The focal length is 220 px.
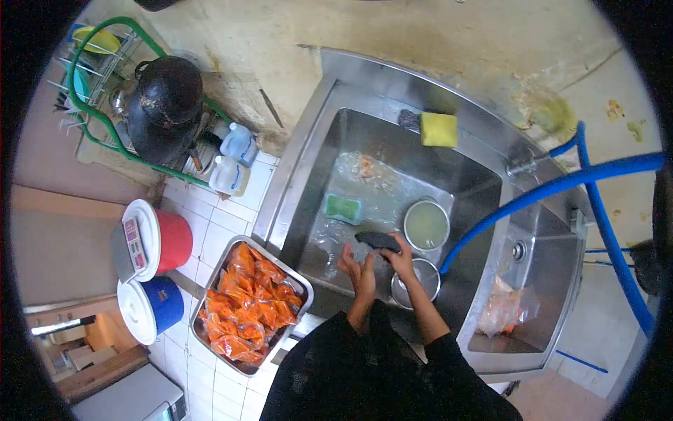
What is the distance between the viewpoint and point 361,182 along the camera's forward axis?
0.774 m

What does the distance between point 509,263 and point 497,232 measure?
1.584 feet

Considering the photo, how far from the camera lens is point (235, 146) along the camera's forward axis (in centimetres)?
104.6

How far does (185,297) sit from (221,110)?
1.331 m

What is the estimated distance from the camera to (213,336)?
0.388m

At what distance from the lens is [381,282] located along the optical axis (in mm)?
685

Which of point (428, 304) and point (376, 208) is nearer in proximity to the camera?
point (428, 304)

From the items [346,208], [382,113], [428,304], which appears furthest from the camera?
[346,208]

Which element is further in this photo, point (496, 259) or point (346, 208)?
point (346, 208)

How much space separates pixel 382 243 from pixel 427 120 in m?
0.333

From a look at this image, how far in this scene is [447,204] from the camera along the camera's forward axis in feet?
2.560

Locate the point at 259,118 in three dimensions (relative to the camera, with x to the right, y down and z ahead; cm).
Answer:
(-43.5, -53.5, 102.0)

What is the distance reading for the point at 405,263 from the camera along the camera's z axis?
0.520 m

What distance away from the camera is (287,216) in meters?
0.477

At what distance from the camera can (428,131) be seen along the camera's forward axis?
0.461 meters

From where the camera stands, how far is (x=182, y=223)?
1.331 meters

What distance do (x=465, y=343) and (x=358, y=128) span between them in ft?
2.611

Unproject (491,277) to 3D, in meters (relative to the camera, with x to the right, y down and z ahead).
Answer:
(0.405, 0.159, 0.459)

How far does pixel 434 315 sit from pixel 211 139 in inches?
48.26

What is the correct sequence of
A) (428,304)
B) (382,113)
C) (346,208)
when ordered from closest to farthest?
(428,304)
(382,113)
(346,208)

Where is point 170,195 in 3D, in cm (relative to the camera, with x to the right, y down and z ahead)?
(-135.5, -18.0, 132.2)

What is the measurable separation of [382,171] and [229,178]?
2.713ft
